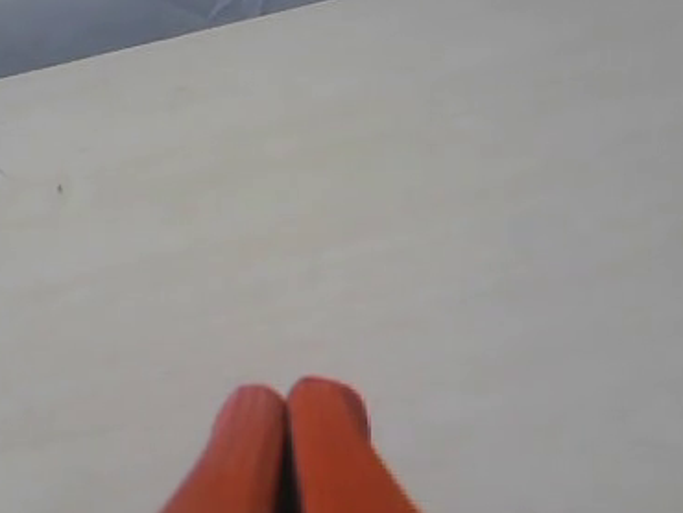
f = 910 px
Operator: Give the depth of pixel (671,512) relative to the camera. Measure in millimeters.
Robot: 302 mm
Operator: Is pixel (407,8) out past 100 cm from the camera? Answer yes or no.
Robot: No
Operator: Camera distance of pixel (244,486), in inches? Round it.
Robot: 4 in
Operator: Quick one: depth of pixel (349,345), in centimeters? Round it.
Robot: 38 cm
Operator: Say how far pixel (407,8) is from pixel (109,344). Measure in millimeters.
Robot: 348 mm
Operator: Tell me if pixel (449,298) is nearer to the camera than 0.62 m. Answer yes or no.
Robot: Yes
